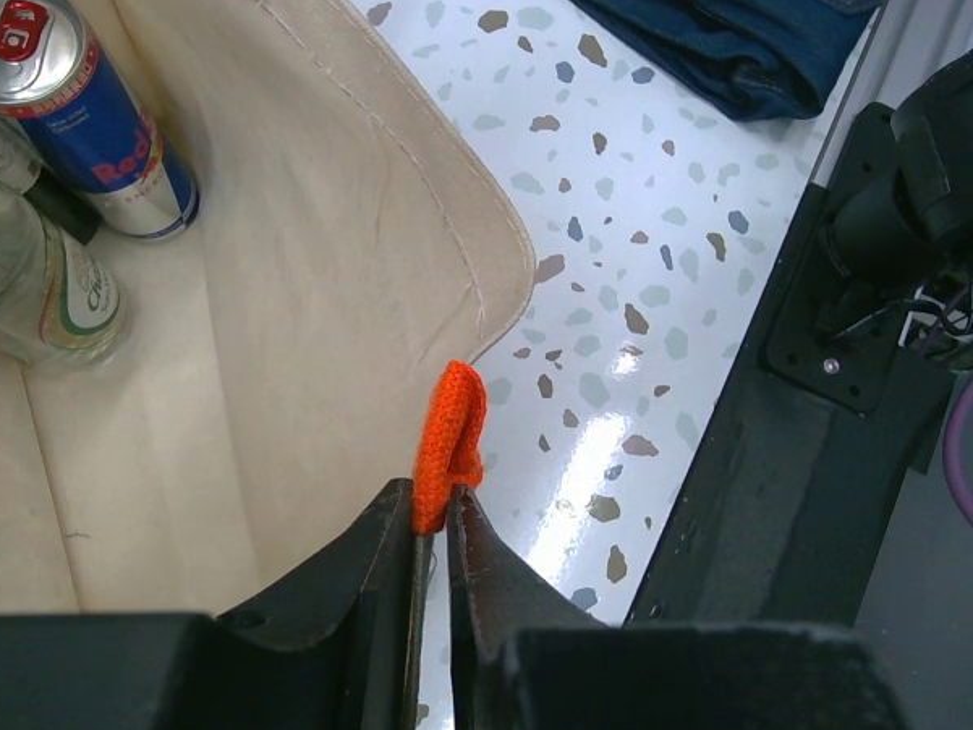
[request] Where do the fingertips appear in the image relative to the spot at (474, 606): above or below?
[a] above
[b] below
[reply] [a] above
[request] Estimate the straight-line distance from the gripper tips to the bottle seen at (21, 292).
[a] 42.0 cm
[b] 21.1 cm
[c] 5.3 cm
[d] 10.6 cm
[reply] [b] 21.1 cm
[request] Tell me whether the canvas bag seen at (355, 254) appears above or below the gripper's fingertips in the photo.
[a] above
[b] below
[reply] [a] above
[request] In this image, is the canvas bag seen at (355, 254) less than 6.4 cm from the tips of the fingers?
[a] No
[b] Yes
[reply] [a] No
